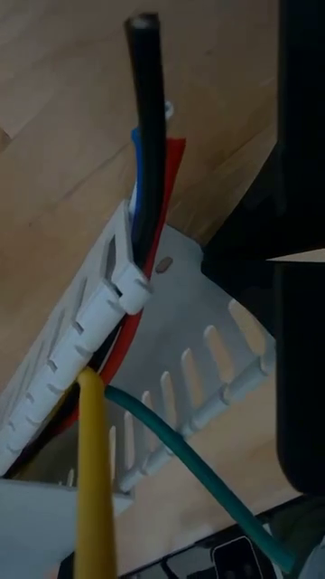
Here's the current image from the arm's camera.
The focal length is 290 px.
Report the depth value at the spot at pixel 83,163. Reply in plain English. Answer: 8.6 centimetres from the camera.
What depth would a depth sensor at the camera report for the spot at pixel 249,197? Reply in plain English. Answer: It's roughly 6.8 centimetres from the lens.
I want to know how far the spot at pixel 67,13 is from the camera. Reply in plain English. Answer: Looks like 6.8 centimetres.
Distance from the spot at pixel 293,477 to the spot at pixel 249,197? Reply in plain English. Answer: That's roughly 5.5 centimetres.
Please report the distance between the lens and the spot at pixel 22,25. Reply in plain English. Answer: The spot at pixel 22,25 sits about 6.8 centimetres away.
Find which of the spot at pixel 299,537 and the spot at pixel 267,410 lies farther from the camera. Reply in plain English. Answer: The spot at pixel 299,537, it's more distant.
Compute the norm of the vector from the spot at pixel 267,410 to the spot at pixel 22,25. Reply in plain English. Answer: Around 18.9 centimetres, point to point.
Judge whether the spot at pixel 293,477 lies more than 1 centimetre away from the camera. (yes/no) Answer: Yes
